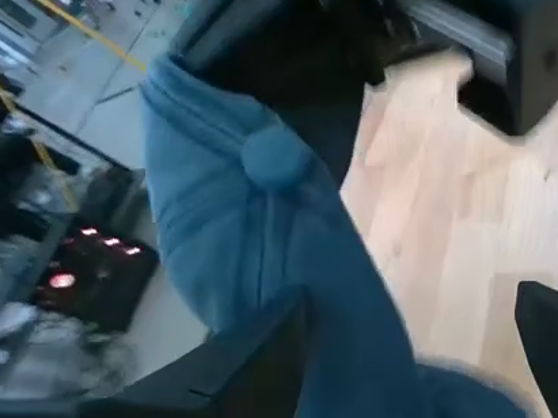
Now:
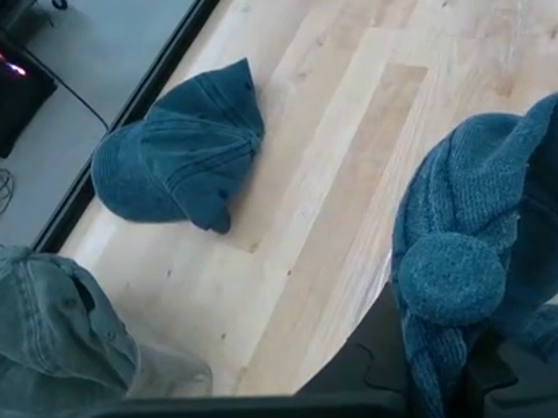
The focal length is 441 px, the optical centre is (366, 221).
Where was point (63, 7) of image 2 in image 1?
hidden
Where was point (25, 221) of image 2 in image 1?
hidden
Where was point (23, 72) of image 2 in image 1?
[138, 251]
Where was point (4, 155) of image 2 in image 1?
[125, 330]
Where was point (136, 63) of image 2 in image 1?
hidden
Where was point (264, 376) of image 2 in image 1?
out of view
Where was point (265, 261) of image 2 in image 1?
out of view
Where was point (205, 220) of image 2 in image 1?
out of view
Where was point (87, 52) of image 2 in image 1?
hidden
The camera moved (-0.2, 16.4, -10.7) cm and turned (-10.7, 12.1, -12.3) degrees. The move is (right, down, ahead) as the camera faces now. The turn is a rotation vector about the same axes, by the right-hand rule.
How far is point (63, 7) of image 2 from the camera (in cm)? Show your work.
Match in image 1: hidden, so can't triangulate
Depth by eye: about 254.5 cm
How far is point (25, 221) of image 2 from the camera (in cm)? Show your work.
Match in image 1: hidden, so can't triangulate
Depth by eye: about 186.8 cm
